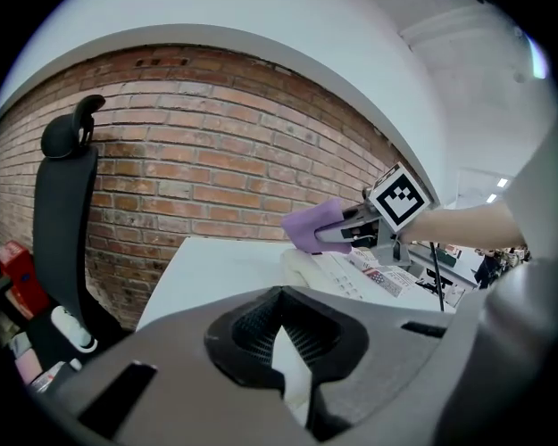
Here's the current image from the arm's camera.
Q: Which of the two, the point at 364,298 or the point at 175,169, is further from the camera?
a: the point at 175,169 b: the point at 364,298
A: a: the point at 175,169
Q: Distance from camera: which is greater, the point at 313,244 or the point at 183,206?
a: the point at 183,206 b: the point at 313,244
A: a: the point at 183,206
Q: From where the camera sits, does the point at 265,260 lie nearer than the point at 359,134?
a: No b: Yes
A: b: Yes
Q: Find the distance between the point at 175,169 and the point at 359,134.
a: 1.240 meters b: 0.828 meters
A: b: 0.828 meters
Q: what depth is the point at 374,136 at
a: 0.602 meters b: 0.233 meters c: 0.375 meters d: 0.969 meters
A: a: 0.602 meters
